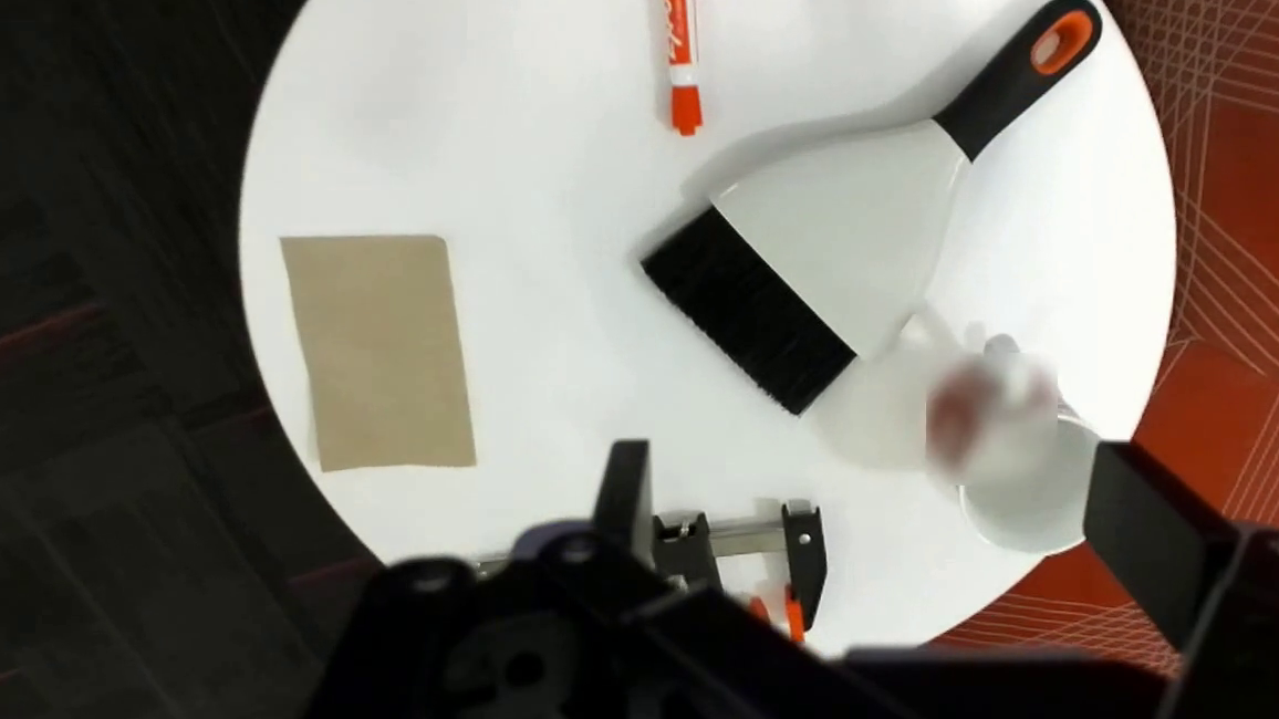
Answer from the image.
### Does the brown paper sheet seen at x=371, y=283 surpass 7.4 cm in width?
yes

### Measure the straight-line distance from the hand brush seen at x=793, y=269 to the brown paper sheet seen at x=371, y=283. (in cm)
26.9 cm or so.

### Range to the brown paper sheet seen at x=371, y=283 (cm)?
The camera is 51.9 cm from the brown paper sheet seen at x=371, y=283.

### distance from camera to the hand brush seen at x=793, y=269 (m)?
It's roughly 0.494 m from the lens.

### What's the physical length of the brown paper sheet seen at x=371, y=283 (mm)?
It measures roughly 160 mm.

